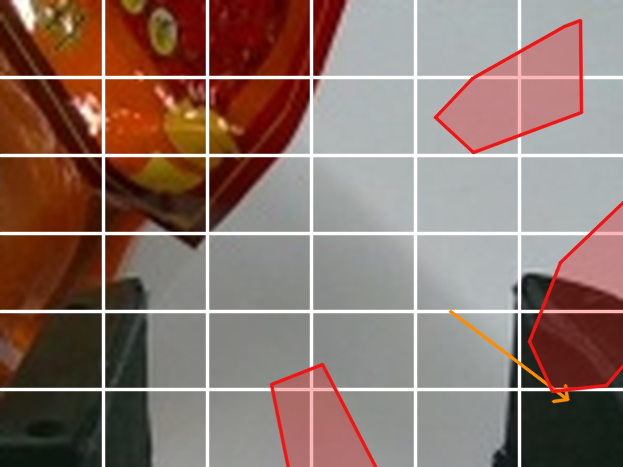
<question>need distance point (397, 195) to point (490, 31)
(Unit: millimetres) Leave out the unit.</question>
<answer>164</answer>
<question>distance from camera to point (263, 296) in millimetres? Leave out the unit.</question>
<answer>367</answer>
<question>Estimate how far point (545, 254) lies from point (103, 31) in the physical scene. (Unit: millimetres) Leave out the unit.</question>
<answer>245</answer>
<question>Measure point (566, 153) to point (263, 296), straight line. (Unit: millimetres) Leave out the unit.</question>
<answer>162</answer>
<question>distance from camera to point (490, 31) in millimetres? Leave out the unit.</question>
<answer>531</answer>
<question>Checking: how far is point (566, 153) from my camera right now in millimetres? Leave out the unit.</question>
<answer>430</answer>
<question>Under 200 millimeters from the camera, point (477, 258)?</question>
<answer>No.</answer>
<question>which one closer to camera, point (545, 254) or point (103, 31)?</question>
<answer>point (103, 31)</answer>
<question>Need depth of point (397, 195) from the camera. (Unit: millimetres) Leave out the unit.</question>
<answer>415</answer>
